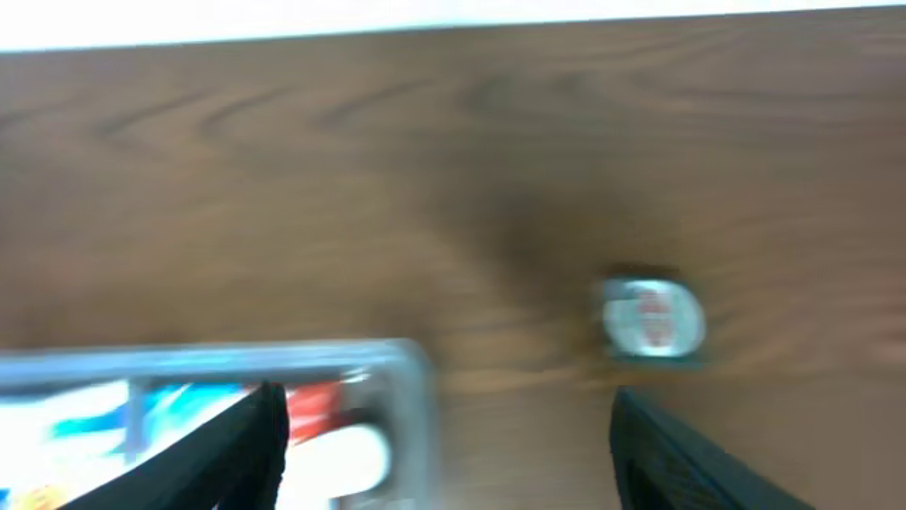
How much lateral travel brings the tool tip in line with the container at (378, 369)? The side-to-side move that centers the gripper on the container at (378, 369) is 5.4 cm left.
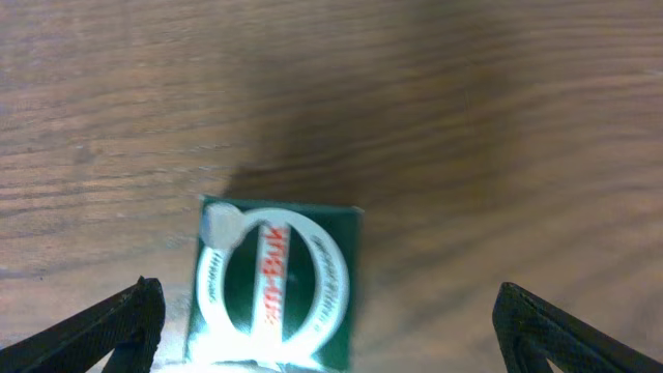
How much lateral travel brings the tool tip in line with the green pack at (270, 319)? The side-to-side move that centers the gripper on the green pack at (270, 319) is 2.1 cm left.
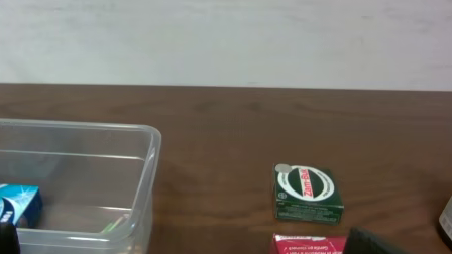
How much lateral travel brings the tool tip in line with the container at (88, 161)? The side-to-side move that centers the gripper on the container at (88, 161) is 8.9 cm left.
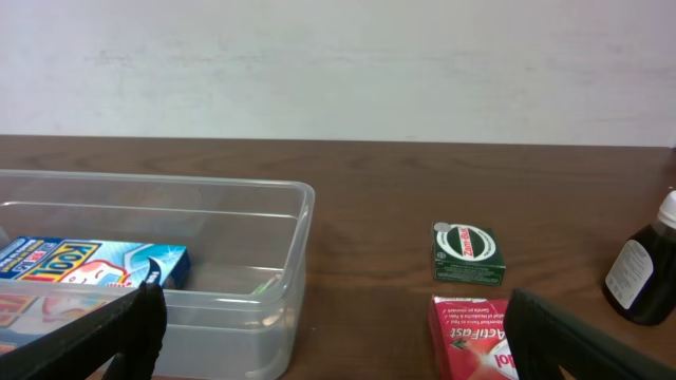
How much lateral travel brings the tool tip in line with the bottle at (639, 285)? The side-to-side move that centers the gripper on the bottle at (639, 285) is 24.3 cm right.
